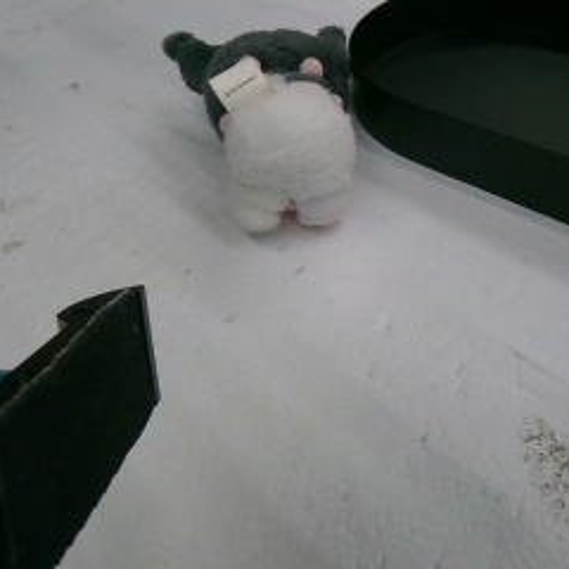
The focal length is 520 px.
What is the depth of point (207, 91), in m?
0.22
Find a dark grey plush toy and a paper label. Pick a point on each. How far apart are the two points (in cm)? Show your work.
Dark grey plush toy: pixel (285, 50), depth: about 21.1 cm
Paper label: pixel (240, 86), depth: about 17.8 cm
Difference across the image: about 3.0 cm
Depth difference = 21.1 - 17.8 = 3.3 cm
Distance = sqrt(difference across the image^2 + depth difference^2) = sqrt(3.0^2 + 3.3^2) = 4.5 cm
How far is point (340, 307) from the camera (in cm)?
18.6
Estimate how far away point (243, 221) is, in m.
0.20
